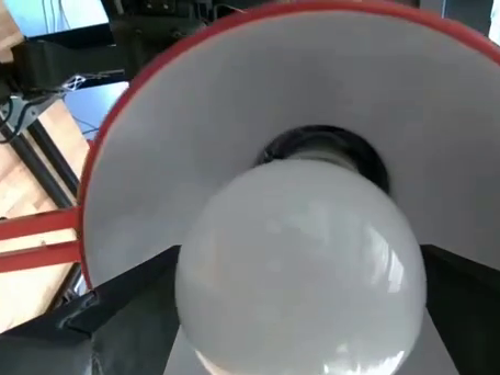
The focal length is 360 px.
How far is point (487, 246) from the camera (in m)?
0.109
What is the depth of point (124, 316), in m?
0.069
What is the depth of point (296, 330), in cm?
7.3
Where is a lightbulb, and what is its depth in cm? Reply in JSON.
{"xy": [300, 281], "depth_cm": 7.4}
